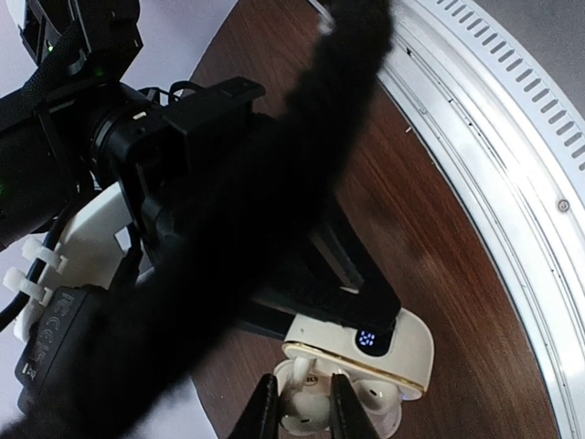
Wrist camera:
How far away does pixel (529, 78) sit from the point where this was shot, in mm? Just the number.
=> 183
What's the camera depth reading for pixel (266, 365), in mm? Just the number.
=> 440
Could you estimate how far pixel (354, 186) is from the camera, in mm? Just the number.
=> 317
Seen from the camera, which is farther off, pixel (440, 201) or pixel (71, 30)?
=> pixel (440, 201)
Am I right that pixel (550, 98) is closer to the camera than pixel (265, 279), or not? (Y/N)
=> N.
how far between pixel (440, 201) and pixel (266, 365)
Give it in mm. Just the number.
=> 347
